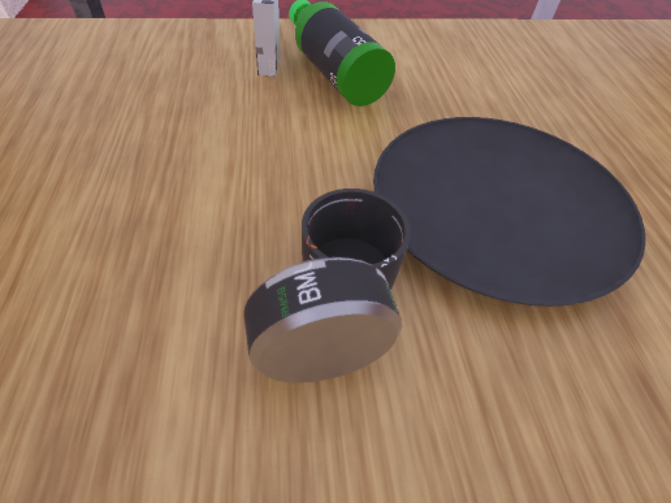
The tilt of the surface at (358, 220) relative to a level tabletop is 88°.
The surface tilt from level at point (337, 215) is 88°.
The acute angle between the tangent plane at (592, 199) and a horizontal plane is 14°.
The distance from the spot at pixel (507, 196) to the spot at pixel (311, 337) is 25 cm.
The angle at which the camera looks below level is 51°.
